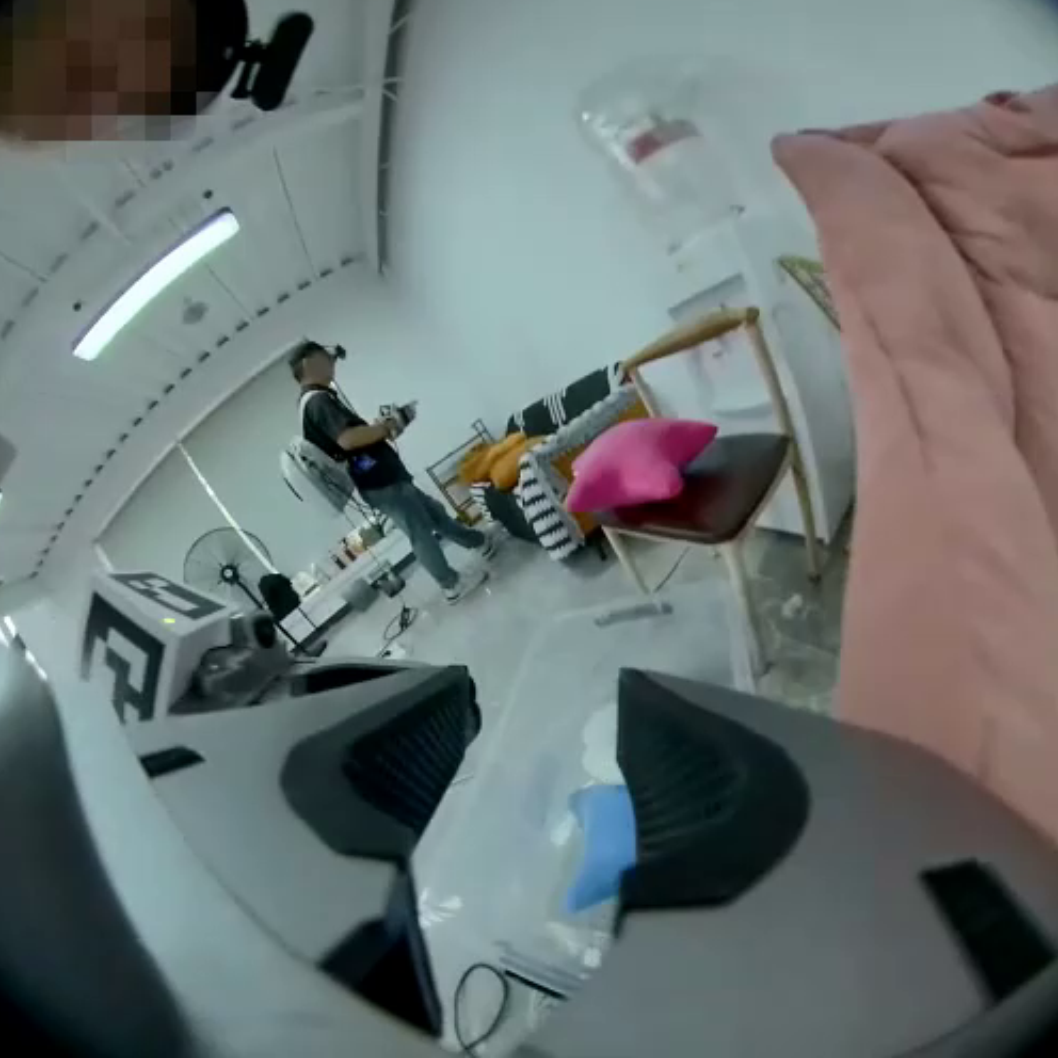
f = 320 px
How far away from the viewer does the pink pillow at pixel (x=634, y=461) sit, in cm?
56.2cm

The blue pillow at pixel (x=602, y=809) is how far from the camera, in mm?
336mm

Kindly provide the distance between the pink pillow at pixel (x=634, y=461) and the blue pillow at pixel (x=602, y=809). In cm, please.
54.4cm

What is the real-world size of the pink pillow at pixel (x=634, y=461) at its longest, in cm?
25.7cm

